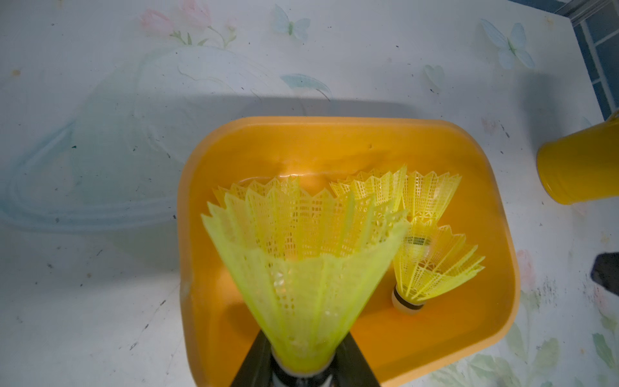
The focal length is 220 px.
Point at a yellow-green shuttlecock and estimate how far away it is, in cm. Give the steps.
Pixel: (437, 262)
Edges: (418, 310), (451, 232)
Size in the image = √((451 - 418)² + (310 - 232)²) = 85 px
True size ≈ 7.0 cm
Depth = focal length · true size / size in the image = 220 · 7.0 / 85 = 18.1 cm
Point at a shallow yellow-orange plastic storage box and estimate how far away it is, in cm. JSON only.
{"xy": [321, 148], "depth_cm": 17.2}
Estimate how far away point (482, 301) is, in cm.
17.6
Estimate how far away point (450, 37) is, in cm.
31.0
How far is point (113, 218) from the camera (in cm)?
16.0
